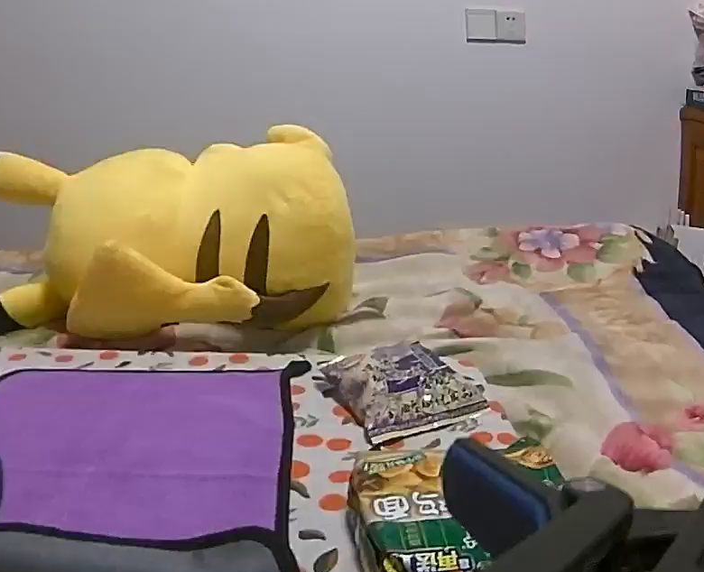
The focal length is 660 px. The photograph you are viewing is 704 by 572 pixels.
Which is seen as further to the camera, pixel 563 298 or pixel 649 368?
pixel 563 298

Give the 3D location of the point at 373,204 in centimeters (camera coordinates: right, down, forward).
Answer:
(6.2, -22.8, 187.8)

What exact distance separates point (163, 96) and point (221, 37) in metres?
0.233

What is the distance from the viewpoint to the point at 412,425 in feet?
1.802

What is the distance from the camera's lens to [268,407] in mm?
579

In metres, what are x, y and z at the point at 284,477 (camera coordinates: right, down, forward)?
(-0.046, 0.140, 0.473)

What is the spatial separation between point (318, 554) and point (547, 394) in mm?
329

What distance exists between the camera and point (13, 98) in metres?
1.726

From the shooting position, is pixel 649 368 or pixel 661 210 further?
pixel 661 210

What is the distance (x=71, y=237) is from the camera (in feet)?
2.432

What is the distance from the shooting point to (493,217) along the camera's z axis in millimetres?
1902

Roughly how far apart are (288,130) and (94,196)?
264mm

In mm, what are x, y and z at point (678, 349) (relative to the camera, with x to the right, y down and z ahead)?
(403, 75, 747)

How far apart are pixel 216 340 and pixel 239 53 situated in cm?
119.4

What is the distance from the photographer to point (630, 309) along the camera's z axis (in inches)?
34.55

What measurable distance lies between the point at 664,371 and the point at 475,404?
276 millimetres

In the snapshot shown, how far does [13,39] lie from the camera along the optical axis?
5.487 ft

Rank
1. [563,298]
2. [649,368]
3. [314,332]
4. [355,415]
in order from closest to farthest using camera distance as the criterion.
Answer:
[355,415] < [649,368] < [314,332] < [563,298]

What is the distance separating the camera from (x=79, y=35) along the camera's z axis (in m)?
1.688

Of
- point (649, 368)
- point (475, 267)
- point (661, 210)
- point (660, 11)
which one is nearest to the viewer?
point (649, 368)

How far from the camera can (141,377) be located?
0.630 m

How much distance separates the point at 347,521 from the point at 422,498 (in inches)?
2.49

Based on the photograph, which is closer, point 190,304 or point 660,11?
point 190,304
